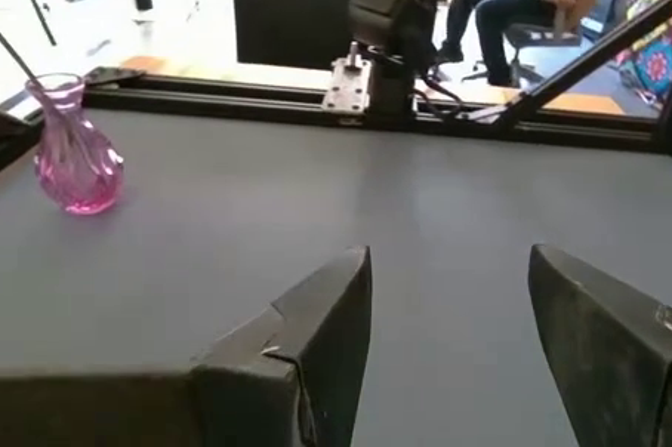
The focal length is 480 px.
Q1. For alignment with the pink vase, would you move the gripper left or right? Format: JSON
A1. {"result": "left"}

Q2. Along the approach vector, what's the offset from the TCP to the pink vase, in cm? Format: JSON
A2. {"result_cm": 26}

